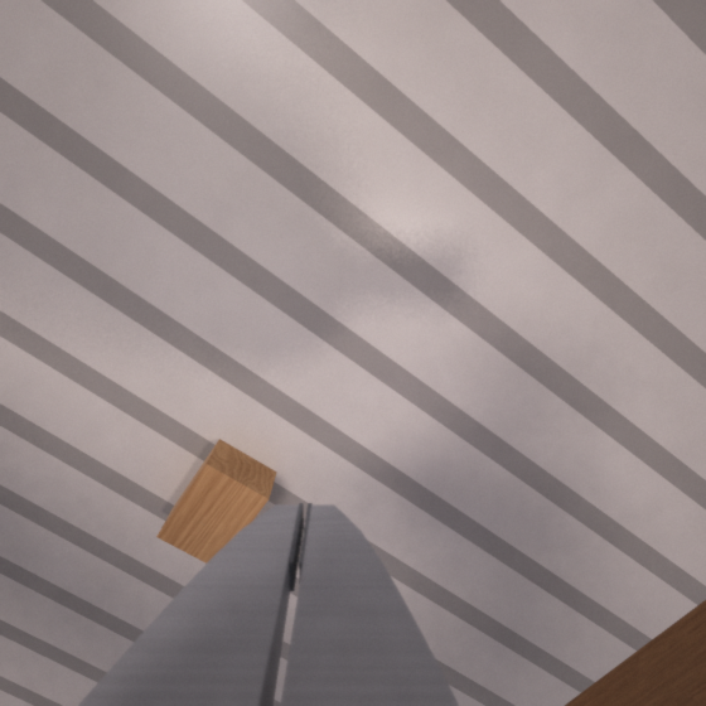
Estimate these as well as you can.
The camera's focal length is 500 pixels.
The depth of pixel [647, 295] is 23.3 cm.
Measured from the camera, the block at [218, 502] is 24.9 cm away.
The segment joining pixel [623, 20] and the block at [218, 502] has a length of 27.5 cm.
